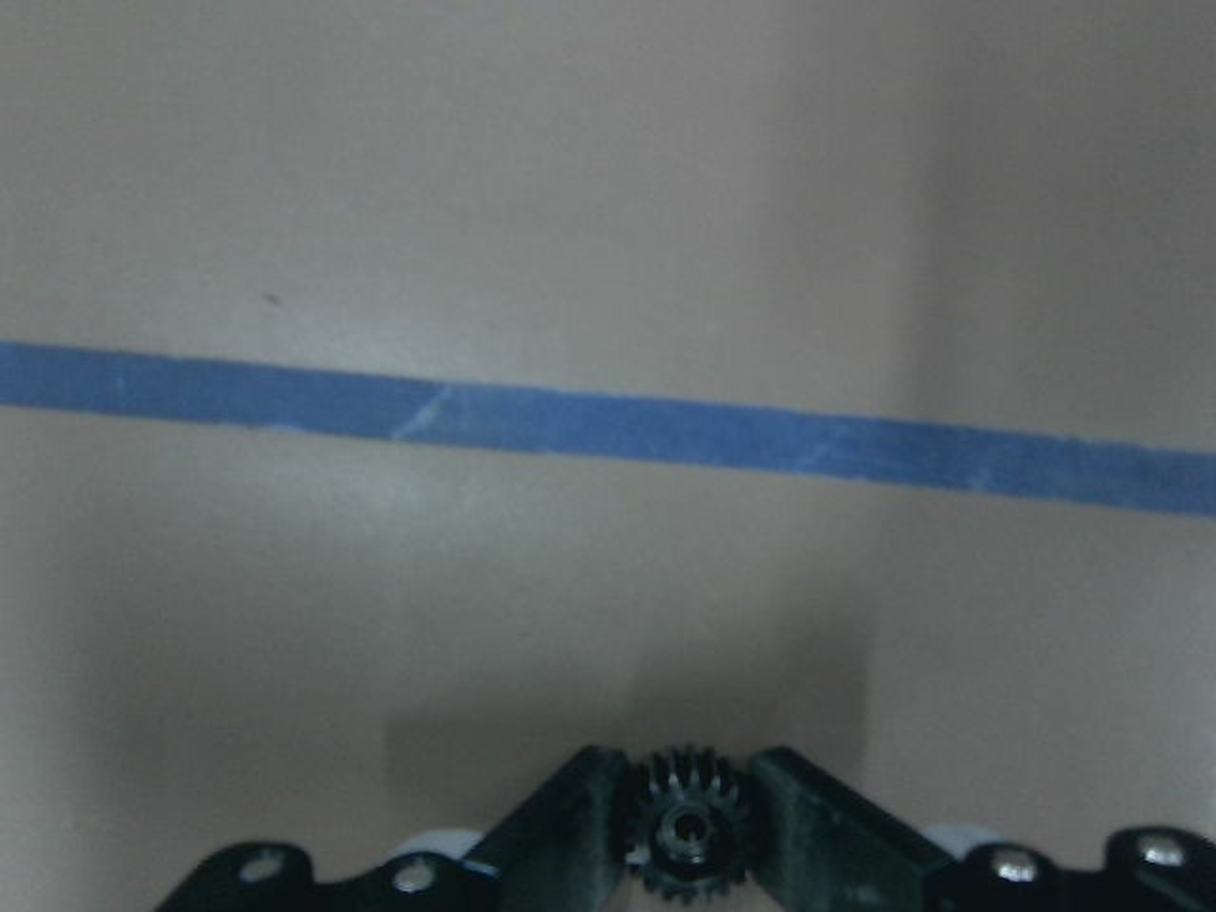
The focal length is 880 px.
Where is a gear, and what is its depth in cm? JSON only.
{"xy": [690, 827], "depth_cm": 13.8}
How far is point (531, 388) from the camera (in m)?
0.138
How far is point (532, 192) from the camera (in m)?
0.134
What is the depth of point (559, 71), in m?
0.132
